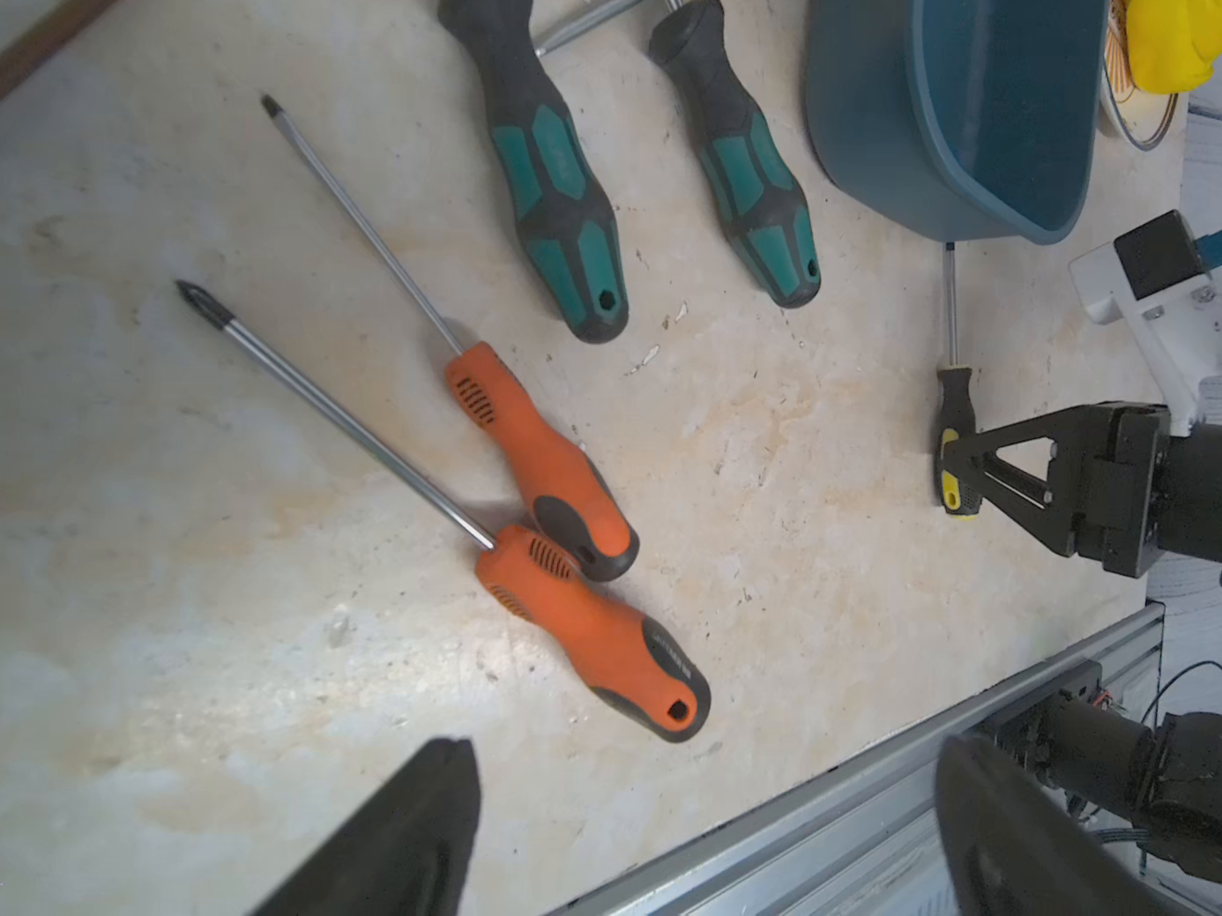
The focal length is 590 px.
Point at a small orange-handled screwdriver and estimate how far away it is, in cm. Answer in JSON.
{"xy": [625, 653], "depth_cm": 19.4}
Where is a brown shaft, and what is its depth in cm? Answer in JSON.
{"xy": [43, 40], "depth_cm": 12.3}
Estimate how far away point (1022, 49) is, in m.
0.328
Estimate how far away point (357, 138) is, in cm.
16.2
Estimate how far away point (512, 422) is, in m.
0.178
